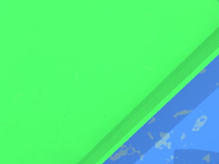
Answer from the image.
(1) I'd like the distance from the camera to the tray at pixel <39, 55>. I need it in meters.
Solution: Approx. 0.140 m.
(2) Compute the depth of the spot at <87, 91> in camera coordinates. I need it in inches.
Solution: Approx. 5.8 in.
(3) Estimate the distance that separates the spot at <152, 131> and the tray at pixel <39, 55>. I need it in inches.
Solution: Approx. 3.0 in.
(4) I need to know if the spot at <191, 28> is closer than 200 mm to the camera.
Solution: Yes.
